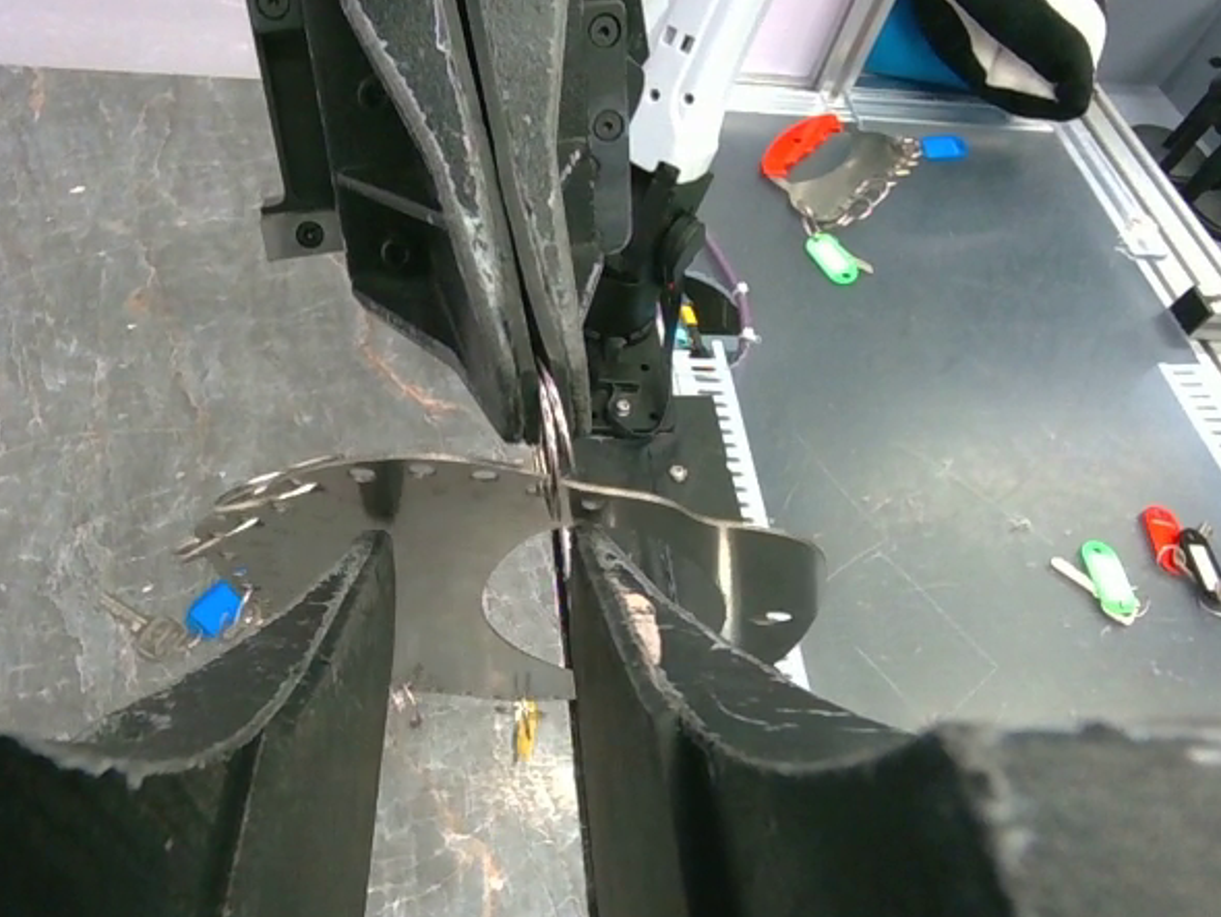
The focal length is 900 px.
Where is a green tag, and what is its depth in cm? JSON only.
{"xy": [1118, 601], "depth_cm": 53.1}
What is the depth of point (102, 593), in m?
0.475
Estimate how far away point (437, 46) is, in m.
0.133
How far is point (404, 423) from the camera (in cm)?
56.1
